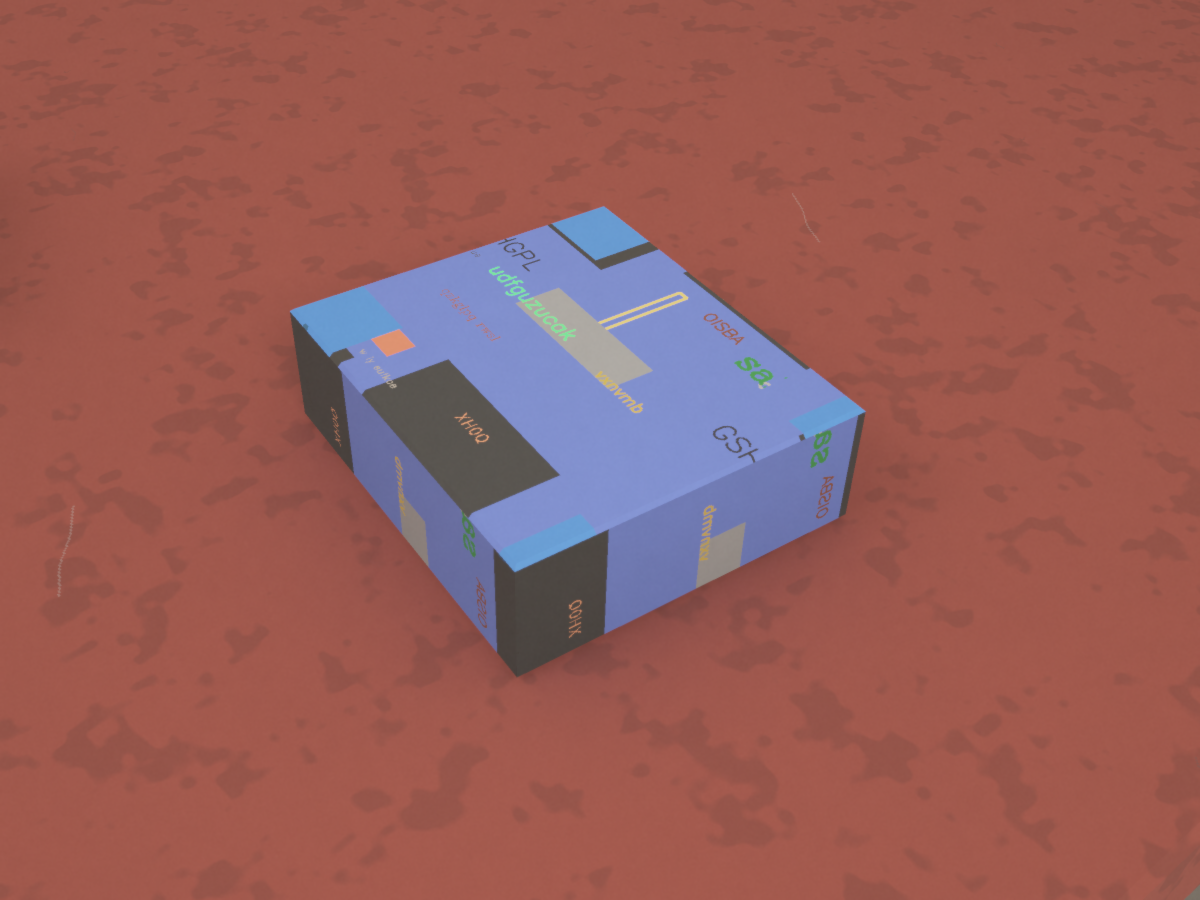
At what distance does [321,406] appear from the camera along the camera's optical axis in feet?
0.895

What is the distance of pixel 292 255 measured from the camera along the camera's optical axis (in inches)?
13.03

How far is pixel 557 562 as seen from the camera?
22.1cm

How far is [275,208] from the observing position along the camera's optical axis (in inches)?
13.67

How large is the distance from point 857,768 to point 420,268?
132 millimetres

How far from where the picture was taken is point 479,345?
10.22 inches

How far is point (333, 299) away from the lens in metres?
0.270

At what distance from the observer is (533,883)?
0.670 ft

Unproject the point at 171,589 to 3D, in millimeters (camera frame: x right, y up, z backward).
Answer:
(-77, -25, -247)

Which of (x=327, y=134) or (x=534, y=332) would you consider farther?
(x=327, y=134)

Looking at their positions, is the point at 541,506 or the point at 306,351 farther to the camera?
the point at 306,351

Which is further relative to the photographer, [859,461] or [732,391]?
[859,461]

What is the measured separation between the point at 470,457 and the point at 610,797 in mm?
62

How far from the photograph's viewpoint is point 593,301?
272 mm

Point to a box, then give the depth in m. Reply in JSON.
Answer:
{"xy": [572, 428], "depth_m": 0.242}

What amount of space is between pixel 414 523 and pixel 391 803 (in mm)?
55

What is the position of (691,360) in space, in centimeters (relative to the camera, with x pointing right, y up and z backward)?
(1.7, 1.7, -25.8)

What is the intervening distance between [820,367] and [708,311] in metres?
0.043
